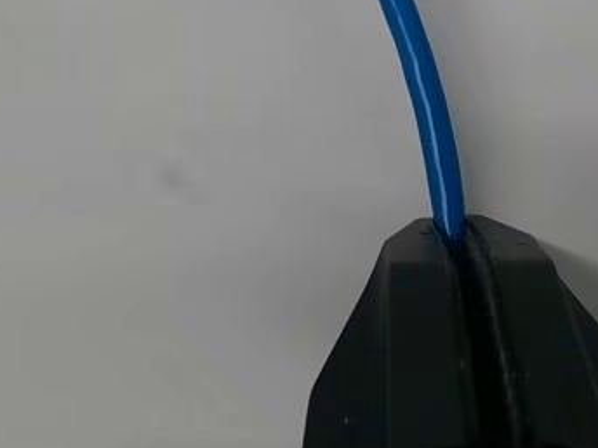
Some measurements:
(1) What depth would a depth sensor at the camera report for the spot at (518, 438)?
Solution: 0.060 m
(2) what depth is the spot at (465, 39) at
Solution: 0.105 m
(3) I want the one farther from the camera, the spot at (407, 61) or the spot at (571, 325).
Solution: the spot at (407, 61)
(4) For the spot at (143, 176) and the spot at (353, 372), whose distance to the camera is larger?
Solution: the spot at (143, 176)
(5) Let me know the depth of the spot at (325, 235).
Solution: 0.106 m
